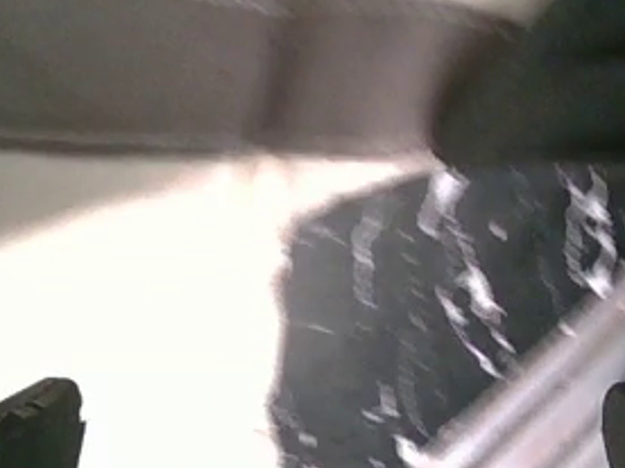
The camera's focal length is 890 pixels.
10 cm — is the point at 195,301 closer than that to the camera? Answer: No
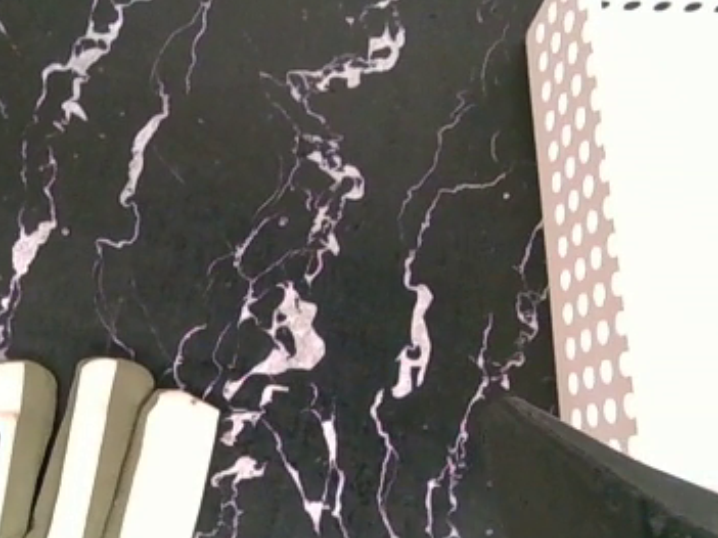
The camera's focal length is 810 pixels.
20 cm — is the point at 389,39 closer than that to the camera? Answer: No
